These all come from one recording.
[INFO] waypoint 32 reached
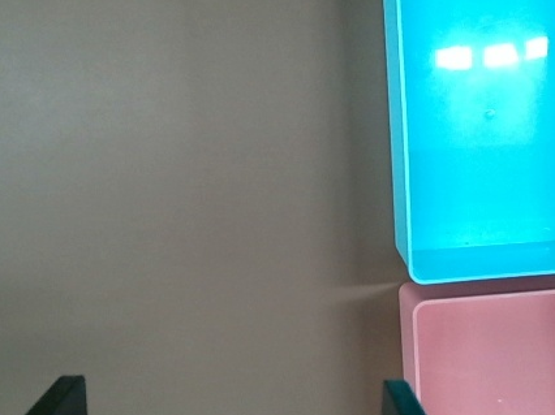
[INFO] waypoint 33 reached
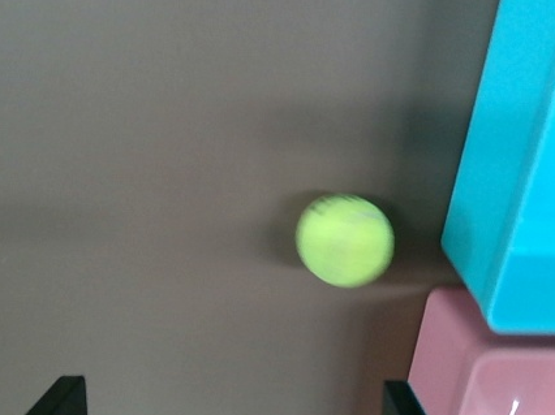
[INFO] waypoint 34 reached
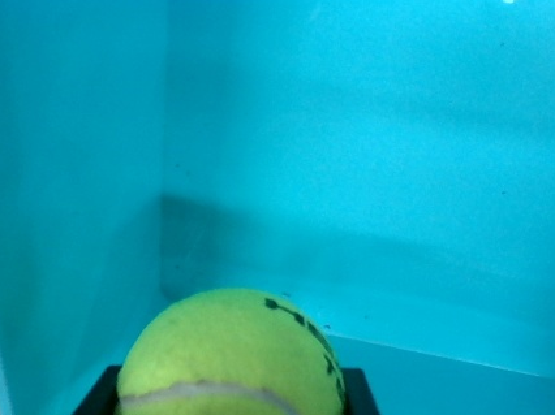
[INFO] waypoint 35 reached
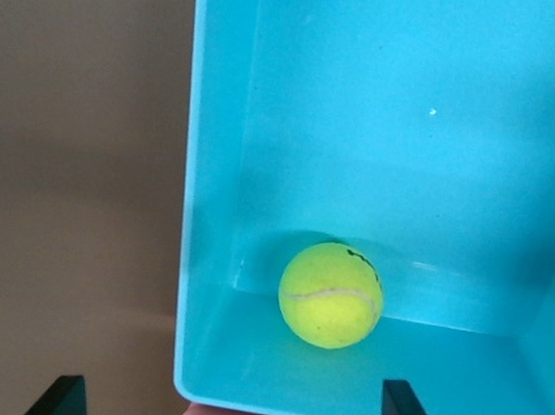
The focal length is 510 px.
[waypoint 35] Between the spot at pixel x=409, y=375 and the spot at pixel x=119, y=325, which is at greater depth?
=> The spot at pixel x=119, y=325.
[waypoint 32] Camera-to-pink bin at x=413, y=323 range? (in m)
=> 0.497m.
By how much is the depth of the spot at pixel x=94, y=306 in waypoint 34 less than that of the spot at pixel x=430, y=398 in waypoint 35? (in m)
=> 0.131m.
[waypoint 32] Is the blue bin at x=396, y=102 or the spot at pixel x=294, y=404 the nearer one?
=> The blue bin at x=396, y=102.
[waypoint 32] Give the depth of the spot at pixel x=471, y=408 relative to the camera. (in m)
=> 0.603m.
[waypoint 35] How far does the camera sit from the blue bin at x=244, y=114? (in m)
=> 0.305m.
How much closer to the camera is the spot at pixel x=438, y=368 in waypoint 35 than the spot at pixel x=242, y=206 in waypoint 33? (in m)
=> 0.064m.
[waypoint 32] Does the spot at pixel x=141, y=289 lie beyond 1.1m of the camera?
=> No.
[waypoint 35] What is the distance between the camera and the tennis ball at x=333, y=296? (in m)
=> 0.300m.
